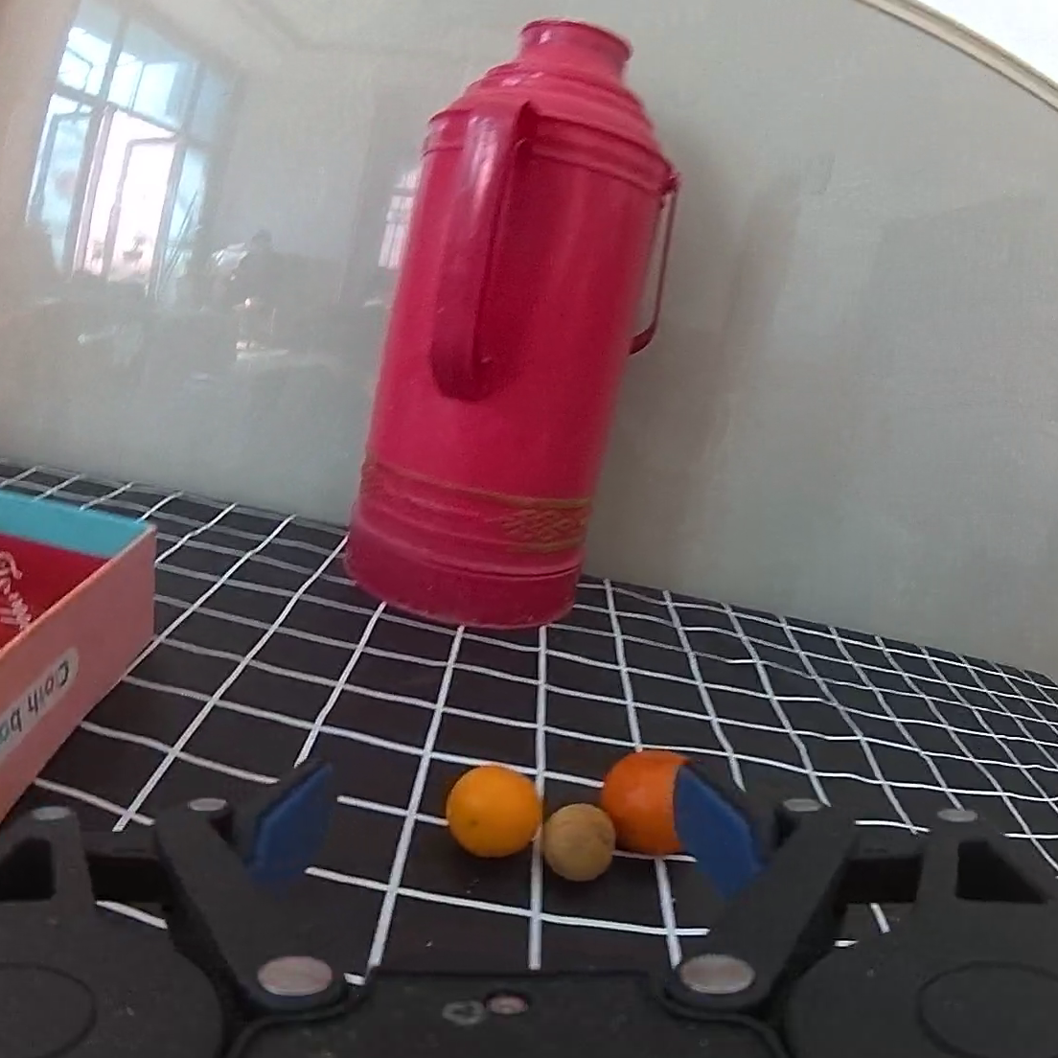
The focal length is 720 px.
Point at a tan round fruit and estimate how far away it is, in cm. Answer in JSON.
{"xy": [579, 842], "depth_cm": 22.1}
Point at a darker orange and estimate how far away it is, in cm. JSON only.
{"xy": [643, 800], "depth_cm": 23.5}
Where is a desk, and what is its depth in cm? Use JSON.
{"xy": [909, 738], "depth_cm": 37.6}
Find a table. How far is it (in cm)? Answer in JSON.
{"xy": [862, 719], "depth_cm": 38.5}
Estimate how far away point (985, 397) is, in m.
0.473
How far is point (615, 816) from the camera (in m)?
0.239
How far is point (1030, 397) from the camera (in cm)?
46.9
